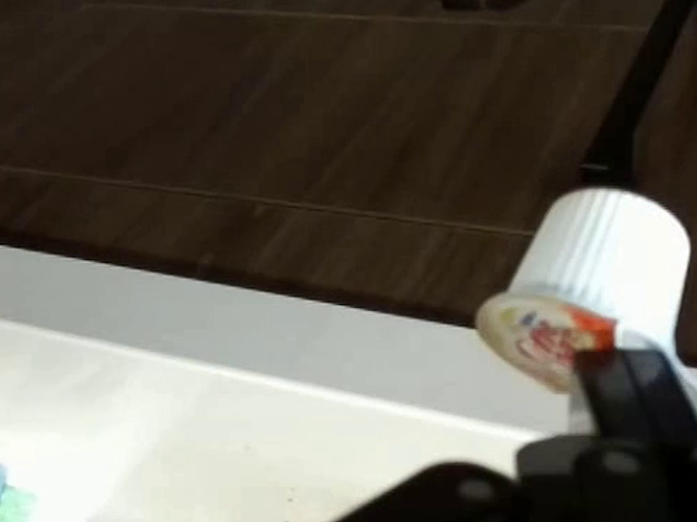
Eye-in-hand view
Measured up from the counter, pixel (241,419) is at 0.0 inches.
